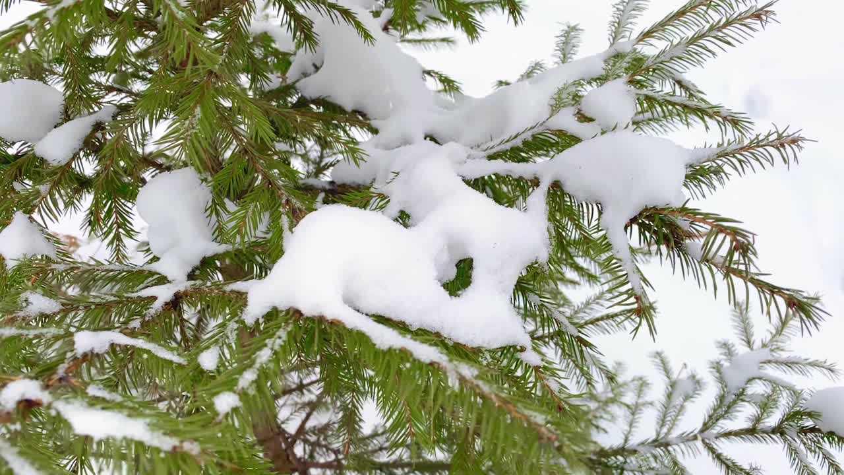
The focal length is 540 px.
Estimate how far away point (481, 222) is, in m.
0.33
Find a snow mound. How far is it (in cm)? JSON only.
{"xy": [177, 221], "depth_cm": 40.9}
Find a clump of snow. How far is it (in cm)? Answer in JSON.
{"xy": [413, 254], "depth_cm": 29.8}
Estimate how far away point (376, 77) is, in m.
0.58
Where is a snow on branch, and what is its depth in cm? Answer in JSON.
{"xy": [118, 339], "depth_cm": 26.5}
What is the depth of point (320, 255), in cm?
27.8
